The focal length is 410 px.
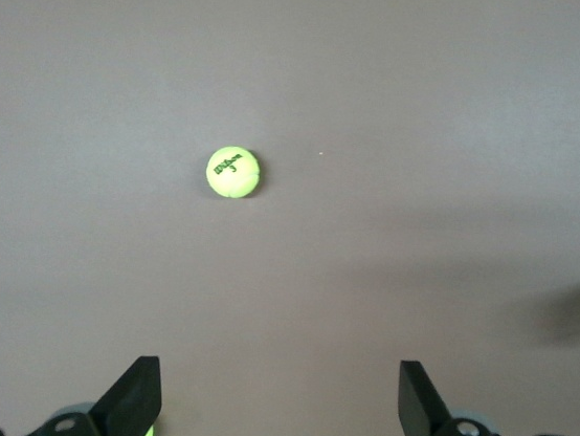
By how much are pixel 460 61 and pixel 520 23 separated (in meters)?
0.095

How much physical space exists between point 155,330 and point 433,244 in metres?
0.430

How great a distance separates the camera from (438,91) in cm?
55.7

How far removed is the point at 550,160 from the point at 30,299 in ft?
2.566

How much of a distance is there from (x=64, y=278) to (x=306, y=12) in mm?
513

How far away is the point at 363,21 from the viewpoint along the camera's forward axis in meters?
0.552

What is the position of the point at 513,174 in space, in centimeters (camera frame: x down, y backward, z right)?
(-6.2, -56.4, 31.8)

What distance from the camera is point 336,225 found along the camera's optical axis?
581mm

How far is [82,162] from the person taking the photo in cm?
58.7

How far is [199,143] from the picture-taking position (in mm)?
578

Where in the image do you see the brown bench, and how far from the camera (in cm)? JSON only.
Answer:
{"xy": [407, 90], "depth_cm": 55.8}

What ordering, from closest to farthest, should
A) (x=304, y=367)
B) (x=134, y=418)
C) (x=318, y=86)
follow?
(x=134, y=418)
(x=318, y=86)
(x=304, y=367)

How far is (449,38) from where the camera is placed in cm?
54.9

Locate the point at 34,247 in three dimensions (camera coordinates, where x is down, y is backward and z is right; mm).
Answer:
(44, -602, -373)

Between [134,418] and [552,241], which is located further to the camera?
[552,241]

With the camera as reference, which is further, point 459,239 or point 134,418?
point 459,239

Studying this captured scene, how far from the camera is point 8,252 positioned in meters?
0.604

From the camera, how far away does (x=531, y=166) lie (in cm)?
56.2
